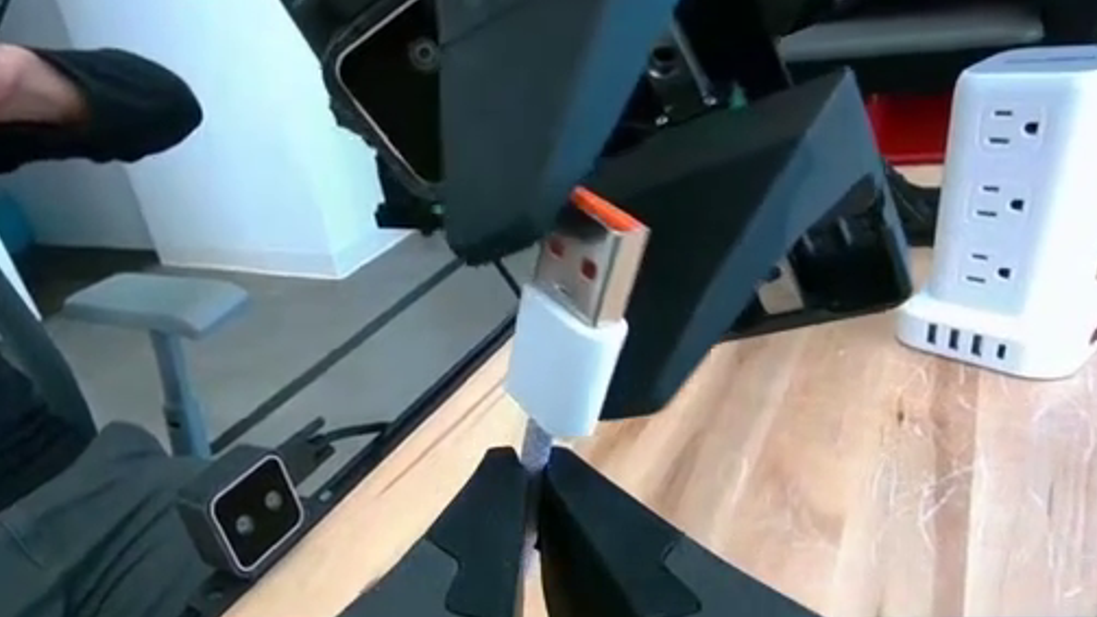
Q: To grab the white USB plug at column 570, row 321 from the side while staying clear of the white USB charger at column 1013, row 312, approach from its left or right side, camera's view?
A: left
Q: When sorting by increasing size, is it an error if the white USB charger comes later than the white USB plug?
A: no
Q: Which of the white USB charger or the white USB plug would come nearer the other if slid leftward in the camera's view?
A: the white USB charger
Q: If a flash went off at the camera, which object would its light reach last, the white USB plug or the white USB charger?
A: the white USB charger
